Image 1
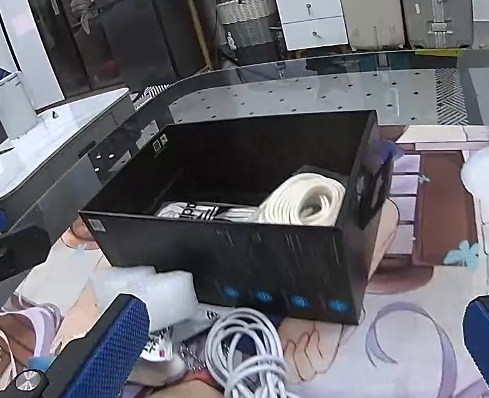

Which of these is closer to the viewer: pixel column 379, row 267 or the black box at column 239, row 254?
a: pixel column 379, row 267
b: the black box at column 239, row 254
b
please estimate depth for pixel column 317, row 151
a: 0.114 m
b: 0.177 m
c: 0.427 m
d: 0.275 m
d
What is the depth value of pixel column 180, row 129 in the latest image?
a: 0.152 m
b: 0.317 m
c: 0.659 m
b
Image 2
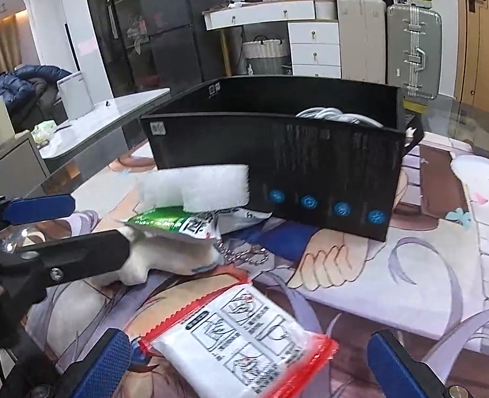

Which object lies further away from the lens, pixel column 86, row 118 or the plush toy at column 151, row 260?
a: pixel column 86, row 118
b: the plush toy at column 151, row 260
a
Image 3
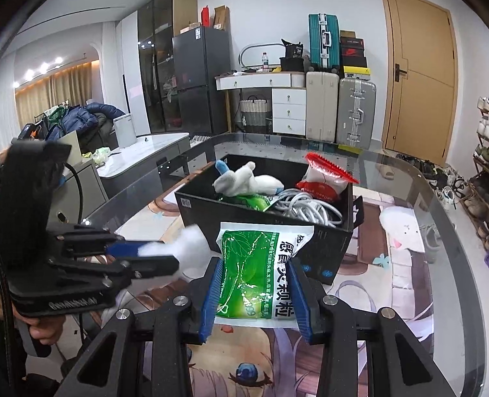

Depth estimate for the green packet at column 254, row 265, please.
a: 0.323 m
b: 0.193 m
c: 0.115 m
c
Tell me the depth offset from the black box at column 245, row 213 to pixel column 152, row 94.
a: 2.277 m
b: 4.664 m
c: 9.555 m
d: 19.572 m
a
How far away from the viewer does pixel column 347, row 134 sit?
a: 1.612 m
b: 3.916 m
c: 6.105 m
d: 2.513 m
a
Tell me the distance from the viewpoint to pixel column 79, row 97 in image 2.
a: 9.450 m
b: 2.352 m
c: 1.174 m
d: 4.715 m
c
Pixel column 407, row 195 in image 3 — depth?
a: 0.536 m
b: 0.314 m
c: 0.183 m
b
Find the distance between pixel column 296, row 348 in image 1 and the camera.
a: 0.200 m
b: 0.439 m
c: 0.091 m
a
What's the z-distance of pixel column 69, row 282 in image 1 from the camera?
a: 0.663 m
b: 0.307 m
b
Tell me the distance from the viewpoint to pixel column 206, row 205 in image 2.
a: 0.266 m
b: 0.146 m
b
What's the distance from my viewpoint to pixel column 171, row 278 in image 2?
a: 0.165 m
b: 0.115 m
a
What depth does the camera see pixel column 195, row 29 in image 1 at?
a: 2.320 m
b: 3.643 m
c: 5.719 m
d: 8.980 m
a
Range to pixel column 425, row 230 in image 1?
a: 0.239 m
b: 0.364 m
a
